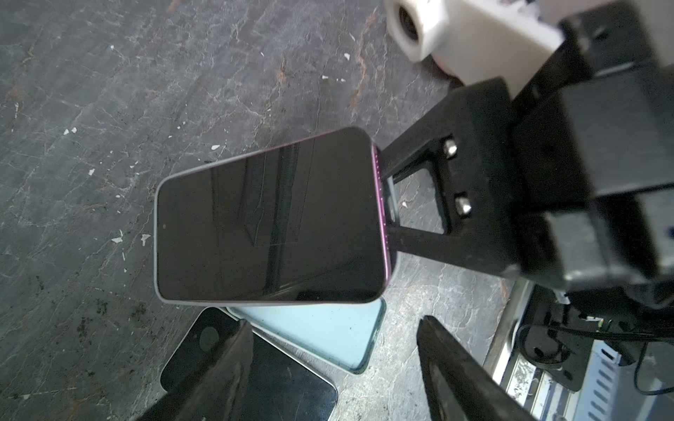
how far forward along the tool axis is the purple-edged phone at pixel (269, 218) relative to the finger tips Roughly 0.045 m.
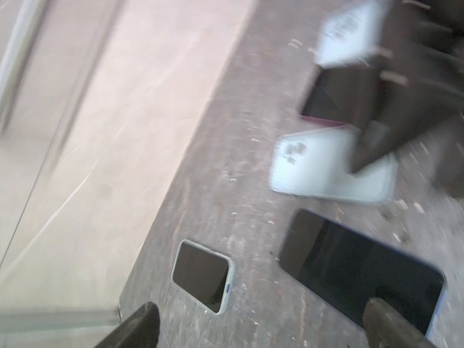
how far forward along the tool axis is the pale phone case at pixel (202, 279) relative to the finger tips Roughly 0.187 m.
